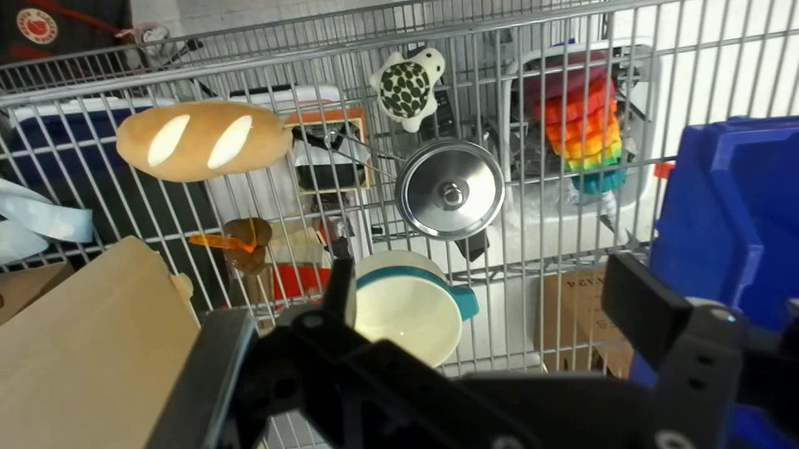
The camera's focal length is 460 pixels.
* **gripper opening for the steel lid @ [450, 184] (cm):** 9.5
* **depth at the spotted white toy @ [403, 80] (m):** 0.372
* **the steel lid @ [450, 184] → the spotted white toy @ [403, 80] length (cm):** 9.9
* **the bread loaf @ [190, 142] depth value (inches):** 14.0
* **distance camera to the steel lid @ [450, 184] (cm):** 40.8
